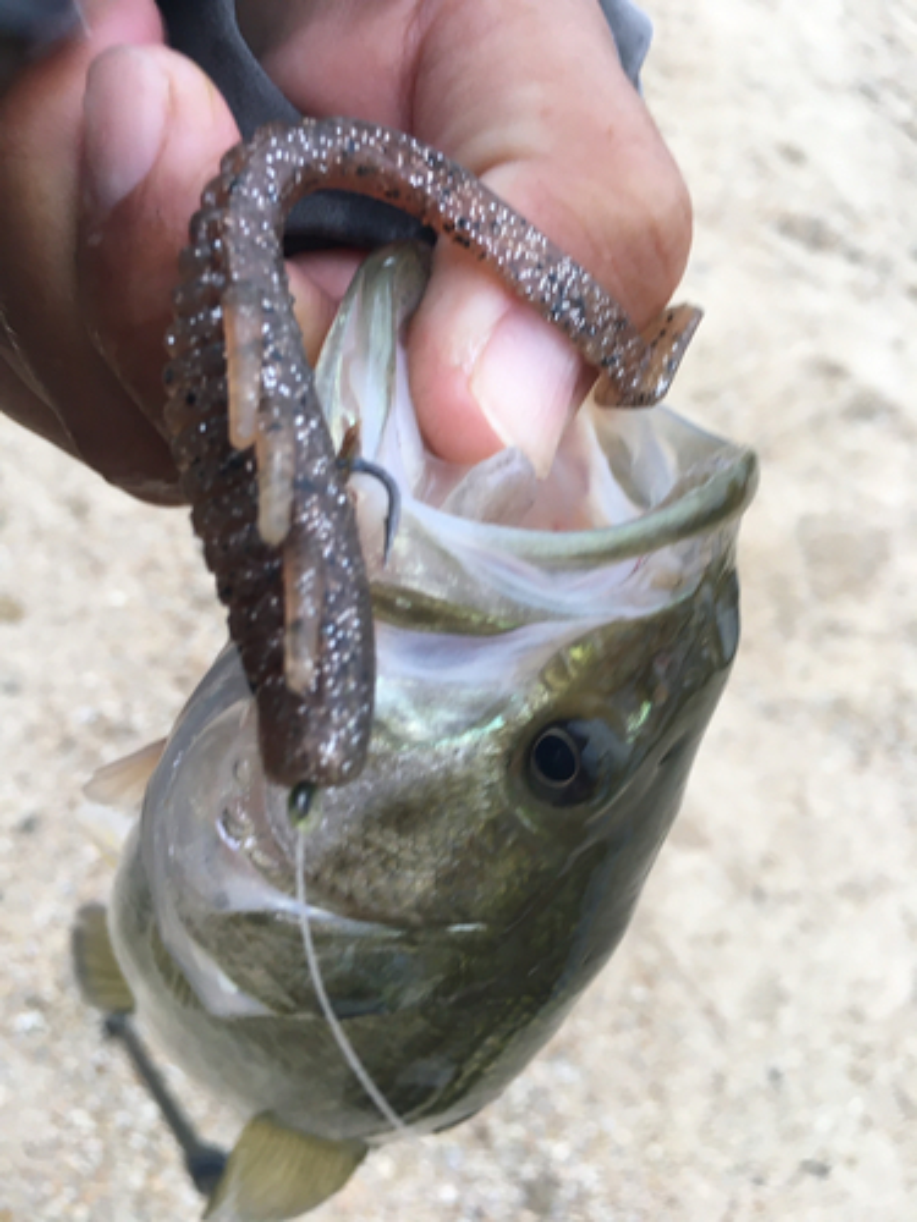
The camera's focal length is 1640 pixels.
how far away is the ribbed plastic lure at x=284, y=424 from the camera in this shot
Answer: 17.4 cm
